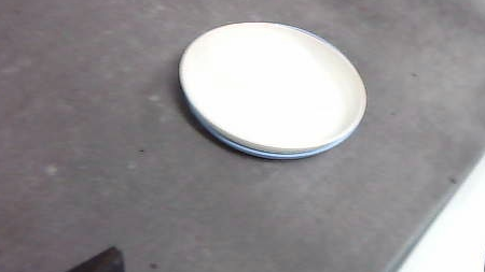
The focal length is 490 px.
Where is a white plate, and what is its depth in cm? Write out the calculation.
Pixel: (268, 84)
Edges: (182, 88), (364, 88)
Span in the image = 364 - 182 = 182 px
Actual span ~ 20.4 cm
Distance = focal length * actual span / span in the image = 490 * 20.4 / 182 = 54.9 cm
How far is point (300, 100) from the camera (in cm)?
55.9
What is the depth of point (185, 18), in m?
0.61
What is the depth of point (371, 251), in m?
0.47
